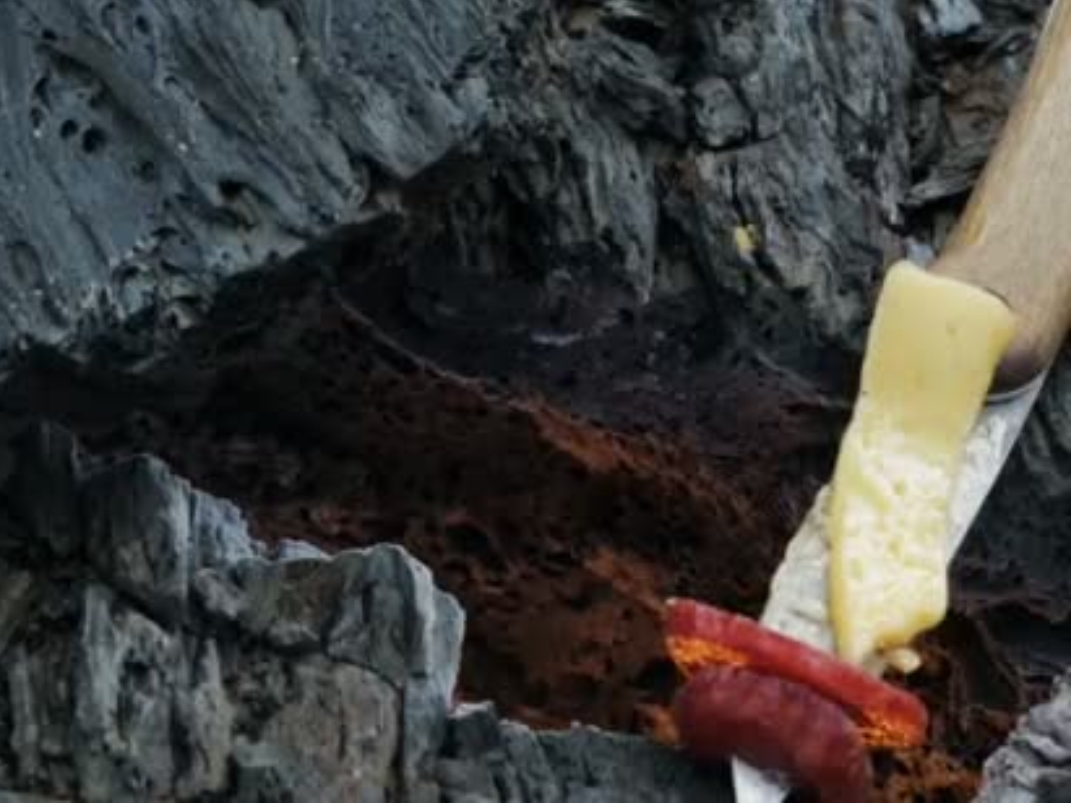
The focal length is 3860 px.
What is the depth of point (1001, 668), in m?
0.744
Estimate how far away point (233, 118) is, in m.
0.606
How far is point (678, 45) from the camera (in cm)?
66.9
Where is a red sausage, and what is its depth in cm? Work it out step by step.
Location: (796, 666)
Edges: (665, 613), (926, 726)
Apparent span = √((926 − 665)² + (726 − 613)²) = 284 px
Physical span ≈ 4.5 cm
Distance = focal length × physical span ÷ apparent span = 3860 × 4.5 ÷ 284 = 61.2 cm
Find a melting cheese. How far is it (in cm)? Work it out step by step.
Location: (908, 454)
Edges: (861, 658), (944, 277)
Apparent span = √((944 − 861)² + (658 − 277)²) = 390 px
Physical span ≈ 6.3 cm
Distance = focal length × physical span ÷ apparent span = 3860 × 6.3 ÷ 390 = 62.4 cm
